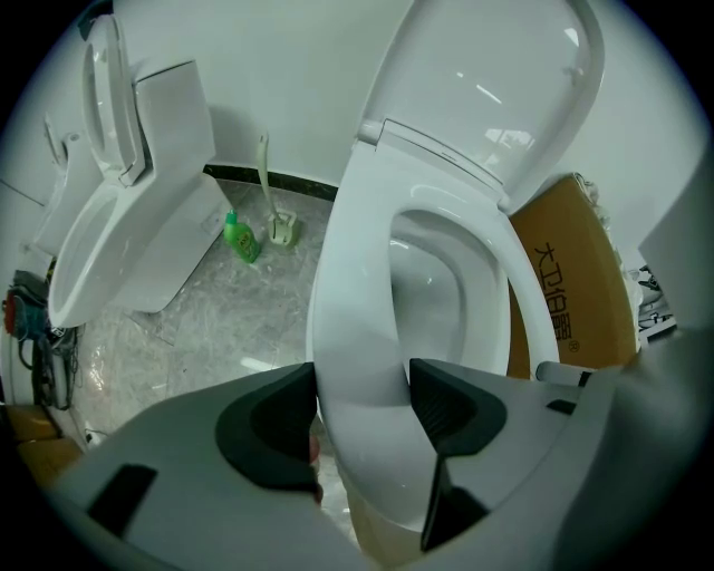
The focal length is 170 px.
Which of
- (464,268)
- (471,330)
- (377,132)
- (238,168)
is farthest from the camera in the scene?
(238,168)

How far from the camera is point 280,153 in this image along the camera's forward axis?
1.738 feet

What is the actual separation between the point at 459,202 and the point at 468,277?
6.35 inches

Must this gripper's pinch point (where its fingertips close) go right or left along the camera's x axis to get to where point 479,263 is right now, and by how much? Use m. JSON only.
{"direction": "right", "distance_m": 0.240}

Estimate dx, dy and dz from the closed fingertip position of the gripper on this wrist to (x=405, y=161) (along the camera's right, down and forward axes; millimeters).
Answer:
(74, -266, 141)

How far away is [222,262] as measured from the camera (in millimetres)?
542

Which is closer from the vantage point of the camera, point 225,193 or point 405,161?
point 405,161

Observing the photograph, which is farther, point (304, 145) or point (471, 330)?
point (304, 145)

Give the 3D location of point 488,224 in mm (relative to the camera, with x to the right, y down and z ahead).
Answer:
(241, -108, 259)

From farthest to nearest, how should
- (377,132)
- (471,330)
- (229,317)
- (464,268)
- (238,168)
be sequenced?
(238,168) > (229,317) > (464,268) > (471,330) > (377,132)

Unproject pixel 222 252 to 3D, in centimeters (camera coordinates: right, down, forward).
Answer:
(-53.2, -11.9, 55.3)

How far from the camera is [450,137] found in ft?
0.78

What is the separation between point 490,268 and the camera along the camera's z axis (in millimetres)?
284

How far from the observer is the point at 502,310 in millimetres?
244

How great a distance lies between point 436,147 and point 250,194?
30.94 inches

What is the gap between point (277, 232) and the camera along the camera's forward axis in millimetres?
561

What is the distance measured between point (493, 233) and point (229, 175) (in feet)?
3.44

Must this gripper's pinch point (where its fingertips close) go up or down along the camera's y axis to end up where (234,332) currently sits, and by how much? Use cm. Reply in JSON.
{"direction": "down", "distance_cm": 11.7}

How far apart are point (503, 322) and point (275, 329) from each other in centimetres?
60.9

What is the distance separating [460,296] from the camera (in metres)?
0.35

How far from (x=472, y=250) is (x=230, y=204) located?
0.84 metres

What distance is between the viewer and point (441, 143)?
25.0cm

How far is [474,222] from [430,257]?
145 millimetres

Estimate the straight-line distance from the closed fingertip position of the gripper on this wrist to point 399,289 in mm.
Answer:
366

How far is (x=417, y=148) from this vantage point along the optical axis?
0.24 metres

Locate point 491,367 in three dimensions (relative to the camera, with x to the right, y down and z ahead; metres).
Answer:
(0.214, 0.137, 0.214)
